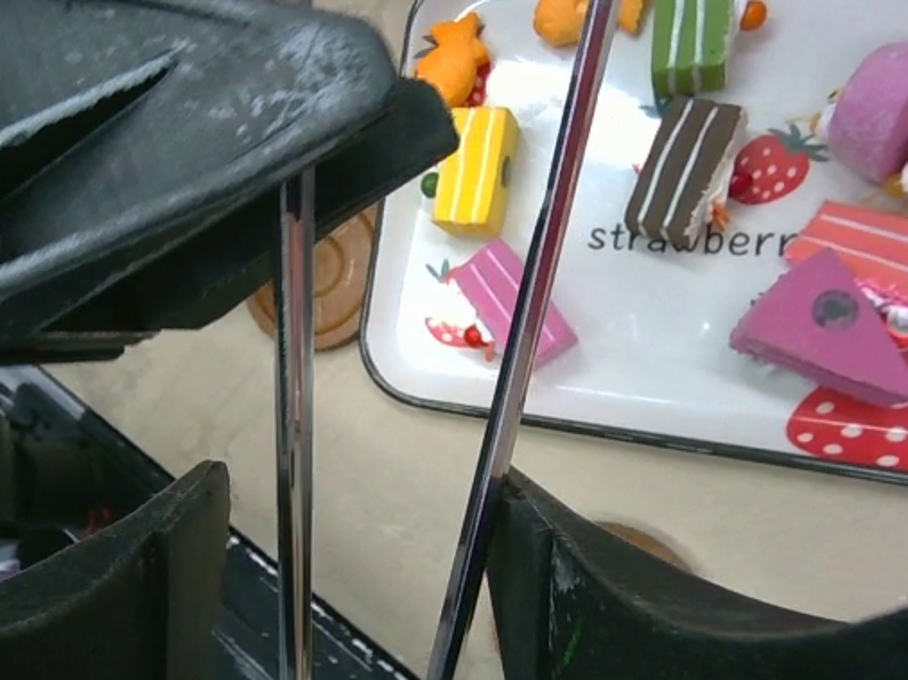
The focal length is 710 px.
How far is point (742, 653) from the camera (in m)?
0.05
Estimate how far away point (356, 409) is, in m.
0.44
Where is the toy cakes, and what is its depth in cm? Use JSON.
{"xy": [483, 167], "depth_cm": 37.7}
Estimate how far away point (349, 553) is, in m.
0.44
